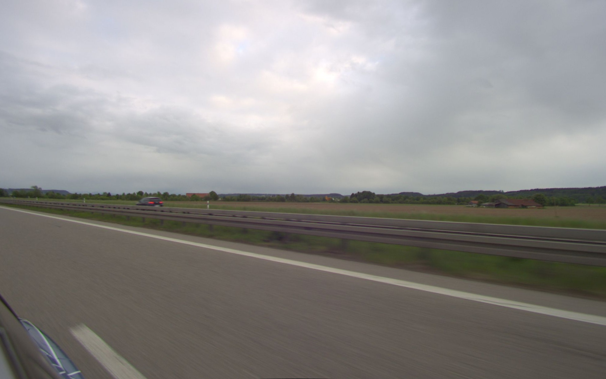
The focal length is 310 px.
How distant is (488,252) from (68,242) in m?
11.7

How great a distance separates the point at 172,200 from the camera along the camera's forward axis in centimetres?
3298

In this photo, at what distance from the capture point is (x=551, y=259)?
499 cm

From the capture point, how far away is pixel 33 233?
1258 cm

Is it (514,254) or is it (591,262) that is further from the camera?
(514,254)

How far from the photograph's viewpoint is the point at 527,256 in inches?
205

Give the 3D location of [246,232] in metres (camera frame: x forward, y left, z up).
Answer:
(11.18, 1.82, -1.53)

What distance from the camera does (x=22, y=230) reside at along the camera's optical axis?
45.7 feet

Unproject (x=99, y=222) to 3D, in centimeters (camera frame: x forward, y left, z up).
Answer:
(1783, 1123, -186)

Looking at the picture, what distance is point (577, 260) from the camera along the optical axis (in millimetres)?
4796

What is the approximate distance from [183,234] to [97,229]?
17.2ft

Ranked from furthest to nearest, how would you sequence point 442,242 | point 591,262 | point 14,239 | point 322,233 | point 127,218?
point 127,218 > point 14,239 > point 322,233 > point 442,242 > point 591,262

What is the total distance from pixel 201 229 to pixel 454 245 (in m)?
9.07

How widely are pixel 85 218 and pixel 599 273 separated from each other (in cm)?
2337

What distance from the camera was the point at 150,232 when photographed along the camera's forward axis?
12.5 m

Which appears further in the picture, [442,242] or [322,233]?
[322,233]

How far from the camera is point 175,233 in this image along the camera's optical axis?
1218 centimetres

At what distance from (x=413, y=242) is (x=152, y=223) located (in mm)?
13436

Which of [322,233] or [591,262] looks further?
[322,233]

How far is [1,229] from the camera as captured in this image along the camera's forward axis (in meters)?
14.1

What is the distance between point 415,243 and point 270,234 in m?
6.02

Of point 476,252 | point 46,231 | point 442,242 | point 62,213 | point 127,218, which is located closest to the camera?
point 476,252

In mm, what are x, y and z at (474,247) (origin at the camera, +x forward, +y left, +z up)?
(5703, -3190, -1031)
